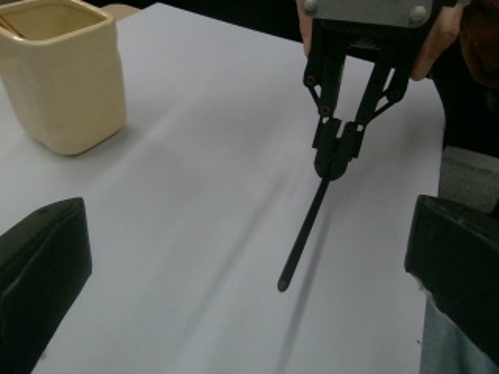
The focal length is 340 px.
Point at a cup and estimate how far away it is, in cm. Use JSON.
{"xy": [58, 64], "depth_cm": 24.9}
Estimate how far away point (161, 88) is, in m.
0.411
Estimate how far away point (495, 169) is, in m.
1.425
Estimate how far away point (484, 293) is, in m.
0.069
